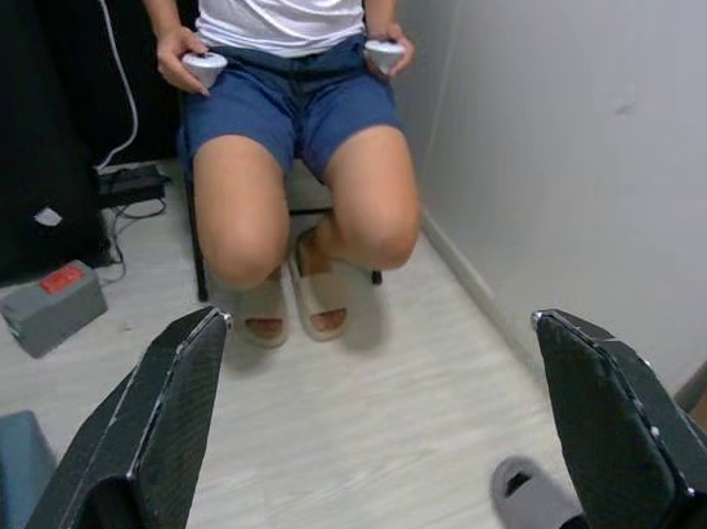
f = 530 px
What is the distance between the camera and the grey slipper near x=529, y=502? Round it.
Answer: 88 centimeters
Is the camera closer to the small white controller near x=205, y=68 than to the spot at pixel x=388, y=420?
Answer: yes
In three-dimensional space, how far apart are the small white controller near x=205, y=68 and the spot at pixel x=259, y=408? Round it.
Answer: 61 centimeters
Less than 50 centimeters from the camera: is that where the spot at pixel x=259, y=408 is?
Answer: no
